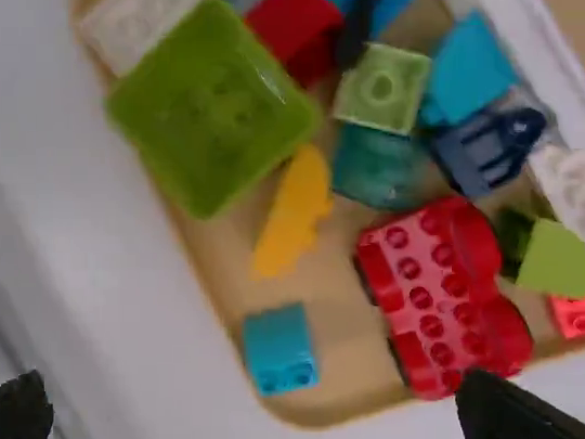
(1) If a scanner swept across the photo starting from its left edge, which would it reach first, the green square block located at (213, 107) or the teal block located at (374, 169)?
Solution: the green square block
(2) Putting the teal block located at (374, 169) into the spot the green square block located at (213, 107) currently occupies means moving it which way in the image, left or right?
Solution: left
